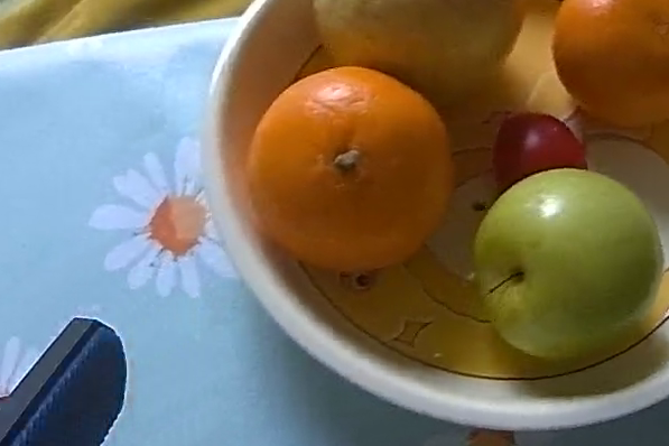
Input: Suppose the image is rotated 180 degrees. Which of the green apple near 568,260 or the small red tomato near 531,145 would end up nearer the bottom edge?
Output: The small red tomato.
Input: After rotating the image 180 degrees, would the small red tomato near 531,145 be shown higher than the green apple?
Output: No.
